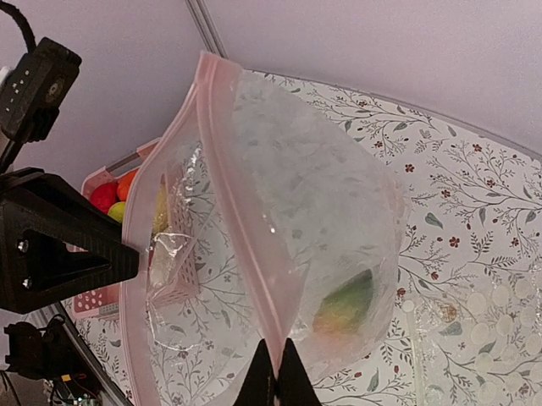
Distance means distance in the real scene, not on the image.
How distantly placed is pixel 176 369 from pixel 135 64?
0.603m

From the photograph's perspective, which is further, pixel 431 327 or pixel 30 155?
pixel 30 155

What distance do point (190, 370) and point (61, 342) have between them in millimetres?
279

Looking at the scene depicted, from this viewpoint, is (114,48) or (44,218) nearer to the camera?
(44,218)

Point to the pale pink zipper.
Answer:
(239, 233)

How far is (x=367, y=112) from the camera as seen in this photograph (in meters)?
0.517

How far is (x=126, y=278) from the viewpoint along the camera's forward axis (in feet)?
0.446

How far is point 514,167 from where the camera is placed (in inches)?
14.96

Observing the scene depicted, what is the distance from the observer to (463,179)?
1.304ft

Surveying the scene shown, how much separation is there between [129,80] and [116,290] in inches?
17.26

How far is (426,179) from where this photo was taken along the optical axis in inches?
16.39

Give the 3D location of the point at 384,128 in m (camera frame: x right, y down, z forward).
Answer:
(0.203, -0.132, 0.487)

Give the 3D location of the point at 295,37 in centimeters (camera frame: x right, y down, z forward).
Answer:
(4.8, -34.7, 54.3)

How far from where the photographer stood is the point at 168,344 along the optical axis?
15.21 inches

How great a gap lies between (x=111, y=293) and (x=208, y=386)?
0.238 meters

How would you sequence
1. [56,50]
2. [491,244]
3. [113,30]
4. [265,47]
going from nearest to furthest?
[56,50], [491,244], [113,30], [265,47]

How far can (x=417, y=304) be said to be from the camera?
0.330 metres

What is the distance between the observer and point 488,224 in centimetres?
35.1
